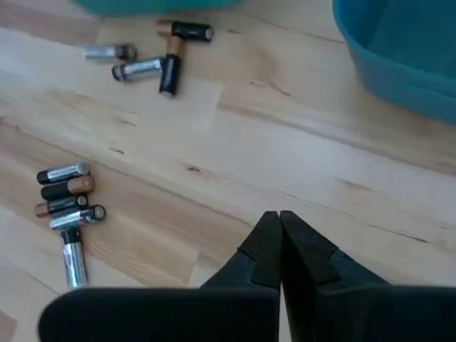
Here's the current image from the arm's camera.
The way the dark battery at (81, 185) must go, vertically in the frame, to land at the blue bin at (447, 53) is up.
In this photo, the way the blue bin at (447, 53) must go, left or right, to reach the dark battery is left.
